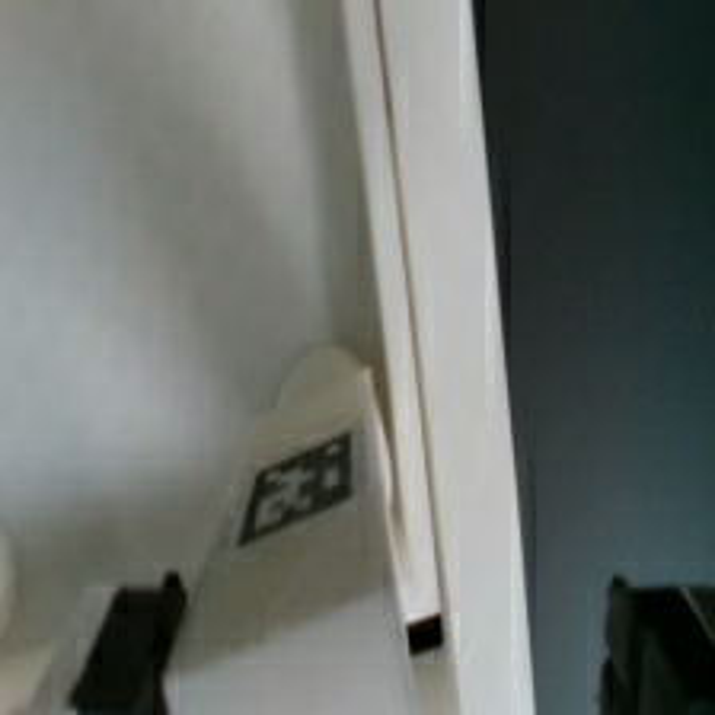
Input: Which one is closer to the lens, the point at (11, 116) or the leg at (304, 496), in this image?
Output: leg at (304, 496)
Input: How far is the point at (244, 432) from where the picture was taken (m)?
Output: 0.152
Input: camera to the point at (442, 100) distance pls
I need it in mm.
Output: 119
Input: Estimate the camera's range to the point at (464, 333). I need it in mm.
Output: 126
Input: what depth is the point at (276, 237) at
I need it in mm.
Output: 146
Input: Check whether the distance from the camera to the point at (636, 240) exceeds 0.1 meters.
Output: yes
